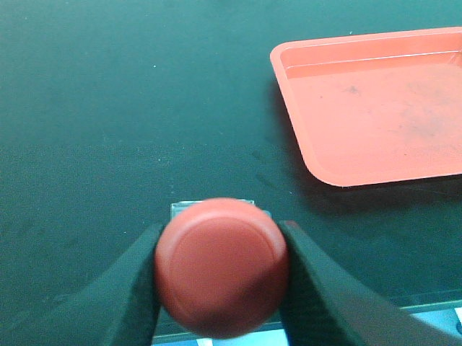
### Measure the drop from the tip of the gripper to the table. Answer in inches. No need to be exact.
9 inches

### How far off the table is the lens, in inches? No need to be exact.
13 inches

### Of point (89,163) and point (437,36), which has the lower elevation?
point (89,163)

